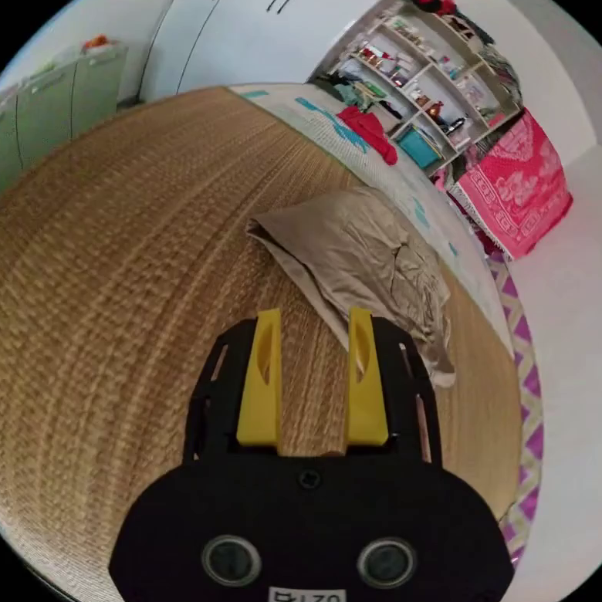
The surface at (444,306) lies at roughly 622 millimeters from the camera.
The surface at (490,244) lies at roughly 1431 millimeters from the camera.
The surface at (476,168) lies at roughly 1099 millimeters from the camera.
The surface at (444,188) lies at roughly 1356 millimeters from the camera.
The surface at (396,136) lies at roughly 1420 millimeters from the camera.
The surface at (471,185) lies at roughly 1186 millimeters from the camera.
